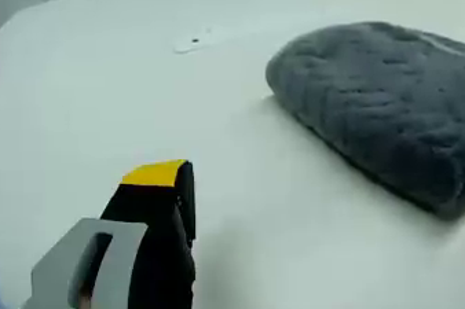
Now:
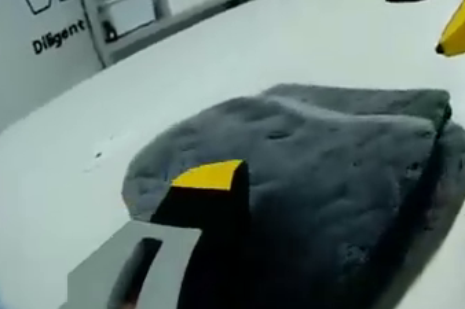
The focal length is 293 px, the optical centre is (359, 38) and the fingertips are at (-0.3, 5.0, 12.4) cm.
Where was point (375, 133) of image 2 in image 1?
out of view
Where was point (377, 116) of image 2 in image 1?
out of view
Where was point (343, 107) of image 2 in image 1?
[460, 49]
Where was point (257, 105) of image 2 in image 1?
[399, 31]
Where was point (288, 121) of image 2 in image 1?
[427, 47]
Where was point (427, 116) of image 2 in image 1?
out of view
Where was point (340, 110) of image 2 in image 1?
[459, 50]
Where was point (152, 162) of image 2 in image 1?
[317, 46]
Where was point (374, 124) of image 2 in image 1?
out of view
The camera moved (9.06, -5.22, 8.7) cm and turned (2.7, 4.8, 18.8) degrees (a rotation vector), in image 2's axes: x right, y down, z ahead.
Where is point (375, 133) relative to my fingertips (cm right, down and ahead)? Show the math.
In image 1: out of view, so can't triangulate
Estimated depth: about 15.6 cm
Right of the camera: about 0.9 cm
Down from the camera: about 5.3 cm
From the fingertips = (right, down, depth) - fingertips = (0.9, 5.3, 15.6) - (-0.3, 5.0, 12.4) = (1.2, 0.3, 3.2) cm
Between the fingers? no
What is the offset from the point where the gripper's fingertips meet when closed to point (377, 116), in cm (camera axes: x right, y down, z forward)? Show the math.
In image 1: out of view, so can't triangulate
Estimated depth: about 17.1 cm
Right of the camera: about 1.1 cm
Down from the camera: about 4.7 cm
From the fingertips = (right, down, depth) - fingertips = (1.1, 4.7, 17.1) - (-0.3, 5.0, 12.4) = (1.4, -0.3, 4.7) cm
Between the fingers? no
